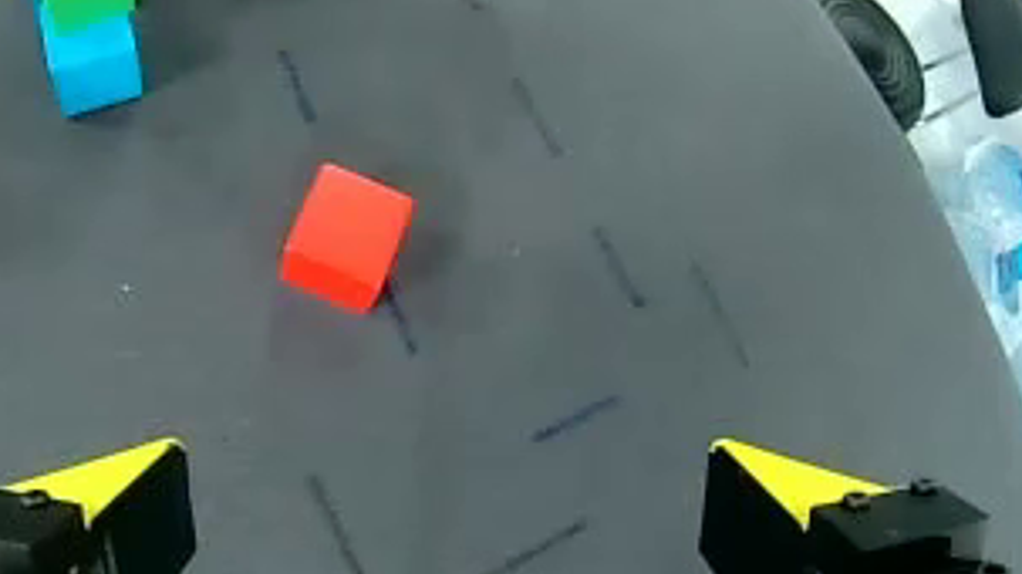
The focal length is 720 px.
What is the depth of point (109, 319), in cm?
19.9
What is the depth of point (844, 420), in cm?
25.9
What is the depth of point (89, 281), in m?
0.201
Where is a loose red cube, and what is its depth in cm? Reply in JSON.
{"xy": [345, 241], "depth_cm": 20.2}
